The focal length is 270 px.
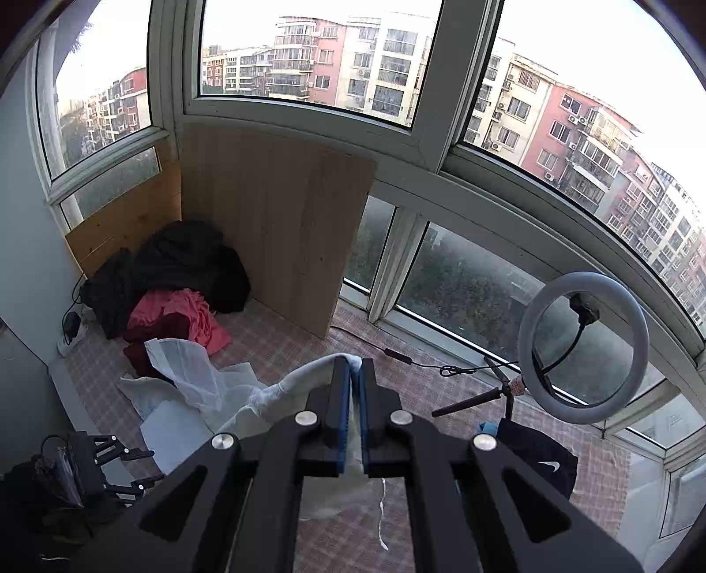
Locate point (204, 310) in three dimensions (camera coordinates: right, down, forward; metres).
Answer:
(-0.343, 0.038, 0.553)

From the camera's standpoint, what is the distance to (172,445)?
1.253 ft

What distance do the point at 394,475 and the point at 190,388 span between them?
0.515 meters

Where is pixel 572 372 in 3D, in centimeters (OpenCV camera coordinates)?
(61.7, 22.4, 56.0)

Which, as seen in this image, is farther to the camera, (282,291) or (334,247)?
(282,291)

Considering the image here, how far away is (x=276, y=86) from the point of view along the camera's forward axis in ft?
1.358

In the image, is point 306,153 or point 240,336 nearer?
point 306,153

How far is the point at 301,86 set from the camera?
0.398m

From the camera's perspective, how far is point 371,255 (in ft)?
2.083

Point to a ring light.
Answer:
(582, 347)

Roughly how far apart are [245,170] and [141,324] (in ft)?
1.448

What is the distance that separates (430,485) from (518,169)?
1.541ft

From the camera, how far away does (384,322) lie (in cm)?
69.3

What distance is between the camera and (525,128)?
1.018 ft

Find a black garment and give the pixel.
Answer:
(542, 462)

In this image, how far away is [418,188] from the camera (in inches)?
15.91

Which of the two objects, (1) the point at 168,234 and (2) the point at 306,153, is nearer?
(2) the point at 306,153

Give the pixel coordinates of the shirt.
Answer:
(308, 375)

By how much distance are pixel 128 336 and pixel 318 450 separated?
0.625m

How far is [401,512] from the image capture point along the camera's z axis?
397mm
